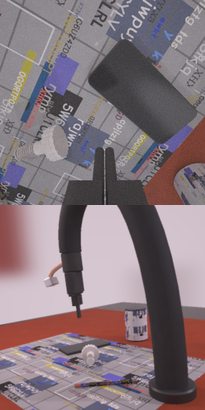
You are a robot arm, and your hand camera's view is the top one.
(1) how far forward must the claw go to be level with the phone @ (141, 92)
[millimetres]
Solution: Roughly 103mm ahead of the tips.
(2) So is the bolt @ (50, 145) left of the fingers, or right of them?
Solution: Looks like left.
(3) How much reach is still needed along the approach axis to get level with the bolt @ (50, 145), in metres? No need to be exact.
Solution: 0.07m or so.
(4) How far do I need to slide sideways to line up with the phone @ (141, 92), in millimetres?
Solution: Roughly 53mm right for the phone @ (141, 92).
